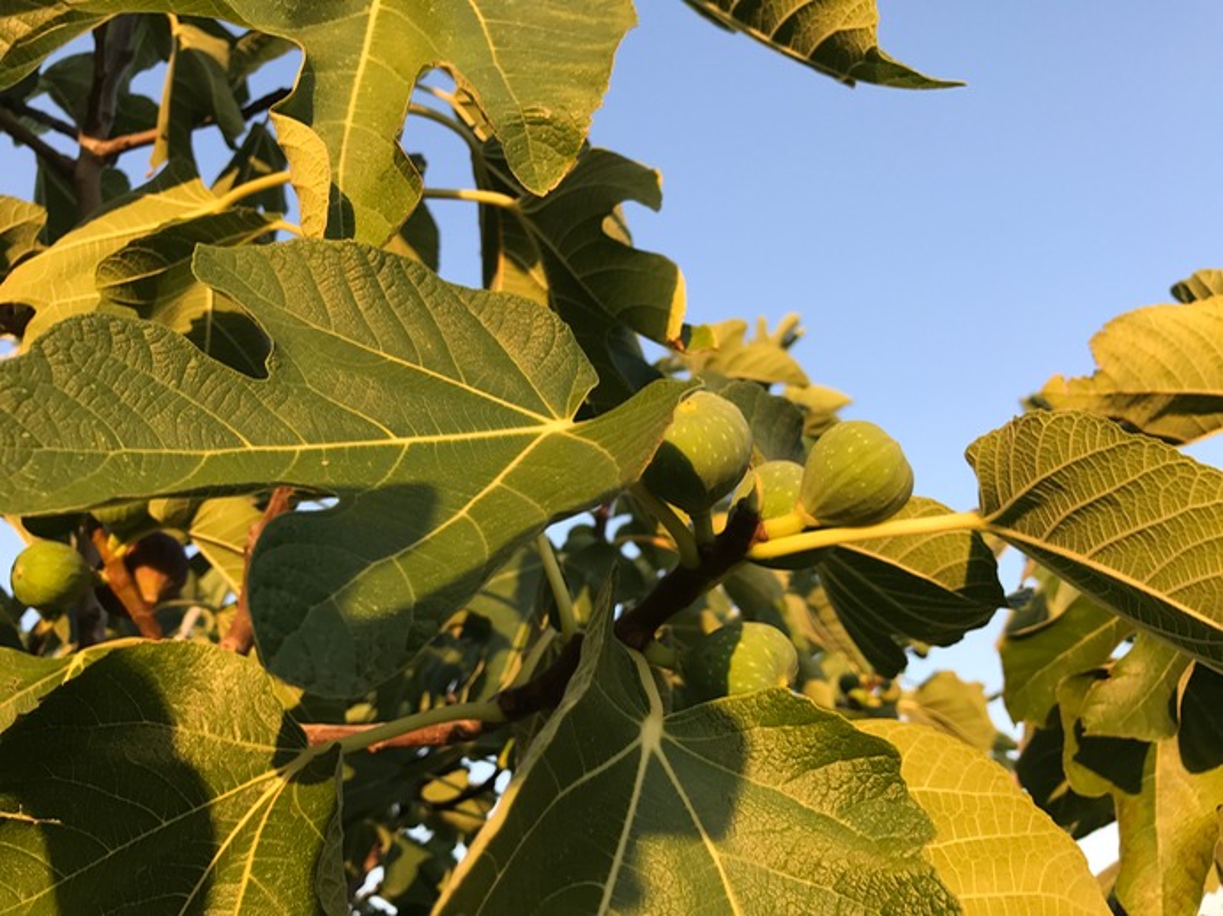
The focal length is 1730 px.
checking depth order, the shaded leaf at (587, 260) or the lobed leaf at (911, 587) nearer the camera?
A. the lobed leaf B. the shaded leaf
A
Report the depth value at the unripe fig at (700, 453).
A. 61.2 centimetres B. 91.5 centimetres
A
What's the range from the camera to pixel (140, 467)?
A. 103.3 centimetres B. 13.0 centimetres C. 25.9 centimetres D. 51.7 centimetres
D
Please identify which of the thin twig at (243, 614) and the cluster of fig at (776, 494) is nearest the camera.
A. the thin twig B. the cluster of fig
B
